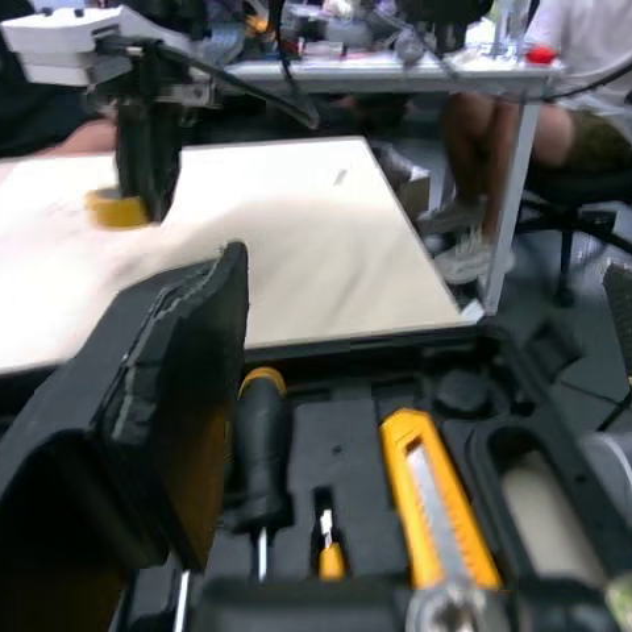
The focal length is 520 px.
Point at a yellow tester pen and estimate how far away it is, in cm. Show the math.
Position in the image: (447, 545)
Opposite edges: (397, 510), (464, 495)
Apparent span = sqrt((464 - 397)^2 + (510 - 495)^2) = 69 px
Physical span ≈ 2.8 cm
Depth = focal length * physical span / apparent span = 520 * 2.8 / 69 = 21.1 cm
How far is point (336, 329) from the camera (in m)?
0.350
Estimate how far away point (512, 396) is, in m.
0.258
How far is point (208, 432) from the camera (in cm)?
7.3
